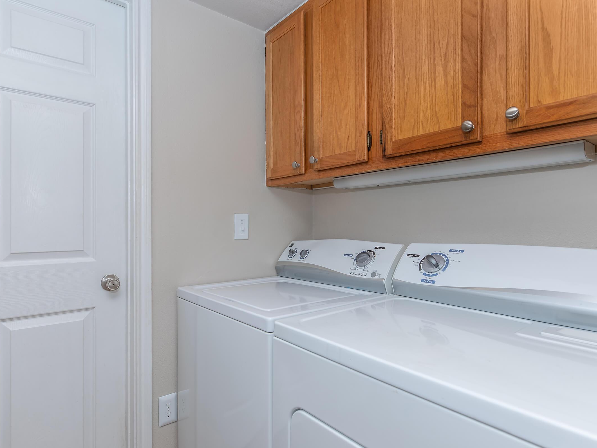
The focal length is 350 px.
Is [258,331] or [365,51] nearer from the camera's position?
[258,331]

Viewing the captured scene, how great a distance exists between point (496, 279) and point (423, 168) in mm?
454

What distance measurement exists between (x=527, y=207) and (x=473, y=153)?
361 mm

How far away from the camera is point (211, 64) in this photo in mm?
1667

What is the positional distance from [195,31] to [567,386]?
1810 millimetres

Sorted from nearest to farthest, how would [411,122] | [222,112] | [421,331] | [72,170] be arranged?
[421,331] → [411,122] → [72,170] → [222,112]

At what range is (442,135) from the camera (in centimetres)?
107

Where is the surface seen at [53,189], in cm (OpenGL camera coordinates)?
(-94, 13, -133)

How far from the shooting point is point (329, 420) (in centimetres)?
78

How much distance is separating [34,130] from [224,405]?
4.00 feet

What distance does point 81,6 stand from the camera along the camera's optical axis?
4.58 ft

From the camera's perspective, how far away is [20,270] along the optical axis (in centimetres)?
127

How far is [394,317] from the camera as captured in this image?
1018mm

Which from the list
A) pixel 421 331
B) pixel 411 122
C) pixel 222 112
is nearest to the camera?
pixel 421 331

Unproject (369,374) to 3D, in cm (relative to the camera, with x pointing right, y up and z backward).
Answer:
(14, -30, -70)

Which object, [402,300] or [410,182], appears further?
[410,182]

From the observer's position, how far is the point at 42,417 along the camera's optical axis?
4.25 ft

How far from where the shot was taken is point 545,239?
1156 millimetres

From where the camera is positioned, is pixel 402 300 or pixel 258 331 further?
pixel 402 300

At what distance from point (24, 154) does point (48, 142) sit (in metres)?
0.09

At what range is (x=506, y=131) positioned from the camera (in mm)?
950

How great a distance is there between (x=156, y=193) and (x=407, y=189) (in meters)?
1.10

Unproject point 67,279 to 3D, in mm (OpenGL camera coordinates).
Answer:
(-900, -217, -1356)
